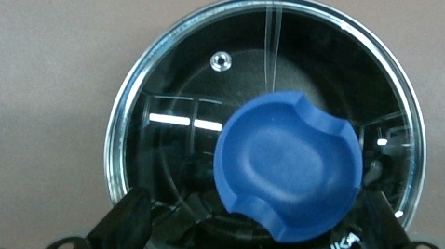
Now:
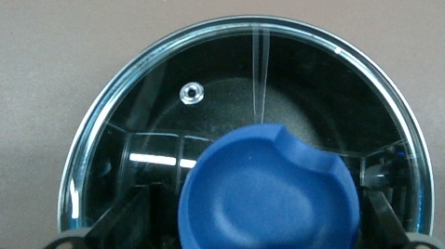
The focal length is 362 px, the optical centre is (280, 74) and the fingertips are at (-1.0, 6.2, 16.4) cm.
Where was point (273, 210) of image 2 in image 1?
[290, 162]
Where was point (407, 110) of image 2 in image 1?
[408, 86]
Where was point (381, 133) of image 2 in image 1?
[383, 104]
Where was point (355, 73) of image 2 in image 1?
[364, 51]
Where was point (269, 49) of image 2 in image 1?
[283, 24]
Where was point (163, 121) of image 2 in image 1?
[188, 87]
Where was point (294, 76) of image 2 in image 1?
[311, 51]
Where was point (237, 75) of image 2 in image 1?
[256, 47]
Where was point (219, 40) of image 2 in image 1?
[245, 15]
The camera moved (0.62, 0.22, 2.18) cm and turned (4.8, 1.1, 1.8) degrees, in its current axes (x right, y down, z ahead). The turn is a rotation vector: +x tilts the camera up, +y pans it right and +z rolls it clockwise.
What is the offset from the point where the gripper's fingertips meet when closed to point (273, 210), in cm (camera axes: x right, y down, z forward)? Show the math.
Same point in image 1: (290, 162)
Lens distortion: small
Without the rotation = (290, 162) rotated by (-4.8, -1.1, -1.8) degrees = (287, 195)
Parallax in y = 195 - 210 = -15 px
Pixels from centre = 195 - 74 = 121 px
Depth = (focal length * move down - pixels from centre * move ahead) / parallax = (362 * 0.22 - 121 * 2.18) / (-15) = (79.64 - 263.78) / (-15) = -184.14 / (-15) = 12.3 cm
Right of the camera = (x - centre x) * depth / focal length = (273 - 280) * 12.3 / 362 = -0.2 cm
Down from the camera = (y - centre y) * depth / focal length = (210 - 74) * 12.3 / 362 = 4.6 cm
From the fingertips = (right, down, depth) - fingertips = (-0.2, 4.6, 12.3) - (-1.0, 6.2, 16.4) = (0.8, -1.6, -4.1) cm
Between the fingers? no
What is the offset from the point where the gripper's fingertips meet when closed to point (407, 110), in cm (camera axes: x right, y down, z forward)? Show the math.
Same point in image 1: (408, 86)
Lens distortion: small
Without the rotation = (408, 86) rotated by (-4.8, -1.1, -1.8) degrees = (402, 112)
Parallax in x = 402 - 407 = -5 px, too small to triangulate
Depth by eye ≈ 18.1 cm
Right of the camera = (x - centre x) * depth / focal length = (407 - 280) * 18.1 / 362 = 6.4 cm
Down from the camera = (y - centre y) * depth / focal length = (110 - 74) * 18.1 / 362 = 1.8 cm
From the fingertips = (right, down, depth) - fingertips = (6.4, 1.8, 18.1) - (-1.0, 6.2, 16.4) = (7.4, -4.4, 1.7) cm
Between the fingers? no
